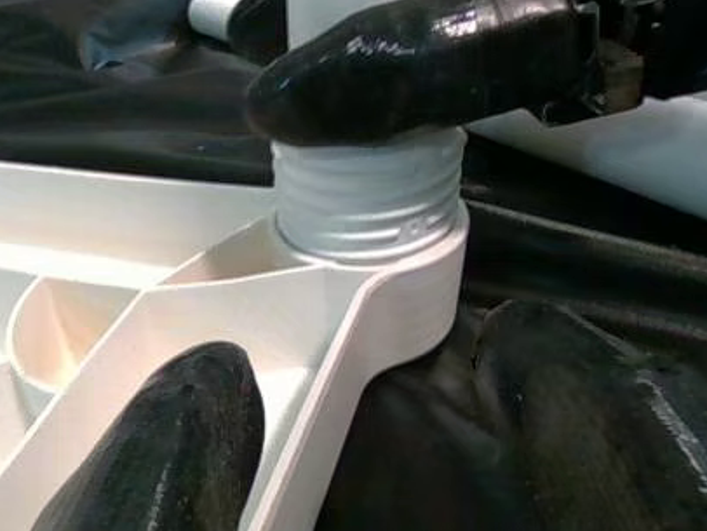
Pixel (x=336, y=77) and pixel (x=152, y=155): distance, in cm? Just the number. 15.3
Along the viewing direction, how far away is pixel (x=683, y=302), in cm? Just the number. 20.9
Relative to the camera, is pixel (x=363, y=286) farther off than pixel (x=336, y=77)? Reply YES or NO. YES.
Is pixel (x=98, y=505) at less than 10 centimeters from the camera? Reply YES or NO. YES.
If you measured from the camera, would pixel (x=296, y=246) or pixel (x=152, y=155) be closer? pixel (x=296, y=246)
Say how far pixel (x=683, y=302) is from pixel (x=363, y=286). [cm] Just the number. 10.2
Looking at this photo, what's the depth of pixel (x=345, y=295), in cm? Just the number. 17.6
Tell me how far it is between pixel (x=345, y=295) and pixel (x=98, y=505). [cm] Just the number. 11.7
